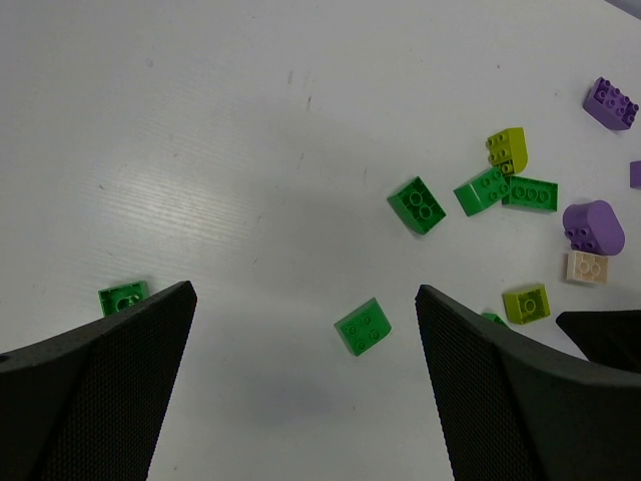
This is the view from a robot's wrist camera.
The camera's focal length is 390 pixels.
* **d_depth(the point at (x=361, y=92), the point at (x=212, y=380)):** 51 mm
* **distance from the point at (x=361, y=92) to the point at (x=28, y=23):** 285 mm
* **further back: the point at (x=344, y=31) or the point at (x=18, y=229):** The point at (x=344, y=31)
* **depth of the point at (x=472, y=232):** 406 mm
* **the point at (x=586, y=278) vs the point at (x=28, y=23) farther:** The point at (x=586, y=278)
* **measured distance the point at (x=472, y=232) to the point at (x=344, y=31):** 240 mm
